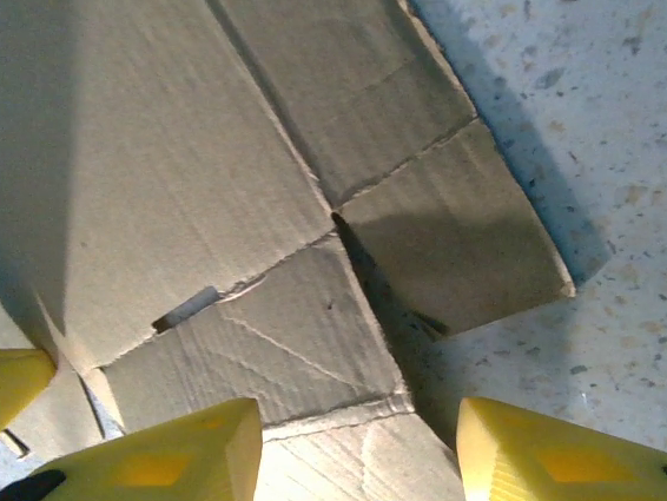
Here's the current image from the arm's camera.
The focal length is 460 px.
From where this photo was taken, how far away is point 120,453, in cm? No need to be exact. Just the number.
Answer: 7
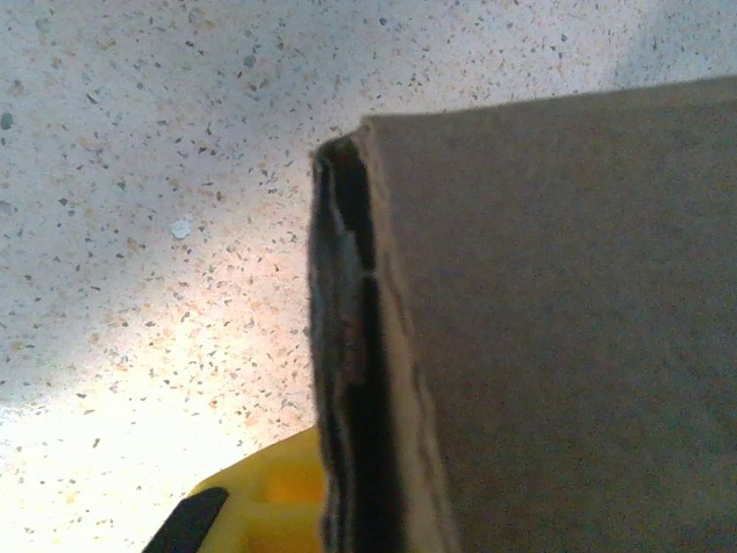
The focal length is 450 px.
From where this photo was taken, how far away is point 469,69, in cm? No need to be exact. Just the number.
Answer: 22
